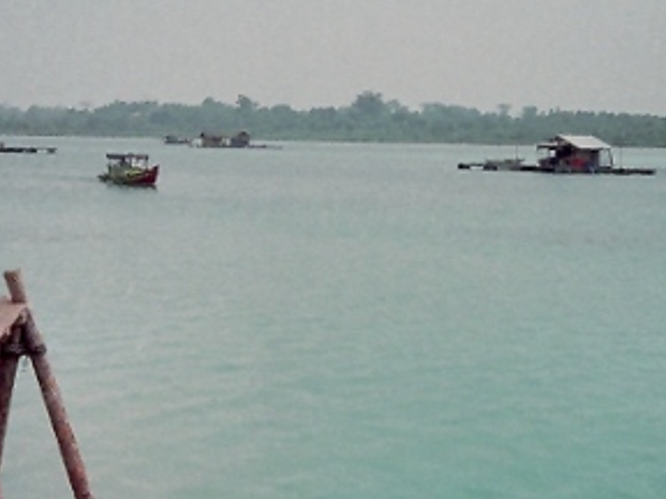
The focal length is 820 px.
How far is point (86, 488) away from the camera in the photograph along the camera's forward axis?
8011 mm

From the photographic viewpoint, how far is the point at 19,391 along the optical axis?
1520cm

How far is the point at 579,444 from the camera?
13.2m

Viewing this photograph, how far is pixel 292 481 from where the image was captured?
38.1 ft

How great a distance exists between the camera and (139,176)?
6348 cm
